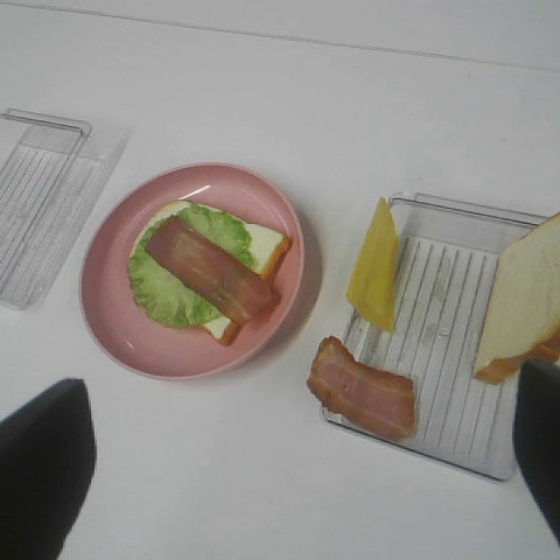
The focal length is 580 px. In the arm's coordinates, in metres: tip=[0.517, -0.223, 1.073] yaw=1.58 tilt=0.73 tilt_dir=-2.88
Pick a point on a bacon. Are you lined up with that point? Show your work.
Bacon: at (376, 397)
Where the gripper would land if lowered straight down: (380, 446)
Error right in the picture ~ -0.002 m
Error up in the picture ~ 0.036 m
Picture right, in the arm's axes = (cos(yaw), sin(yaw)) = (cos(1.58), sin(1.58)) = (-0.009, 1.000)
Picture up, in the arm's axes = (-sin(yaw), cos(yaw)) = (-1.000, -0.009)
Move = error right * picture right + error up * picture up = -0.002 * (-0.009, 1.000) + 0.036 * (-1.000, -0.009) = (-0.036, -0.002) m
Target = tip + move = (0.517, -0.223) + (-0.036, -0.002) = (0.481, -0.225) m
Distance to move = sqrt((-0.036)**2 + (-0.002)**2) = 0.036 m
Lined up (within 0.02 m)? 0.036 >= 0.02, so no
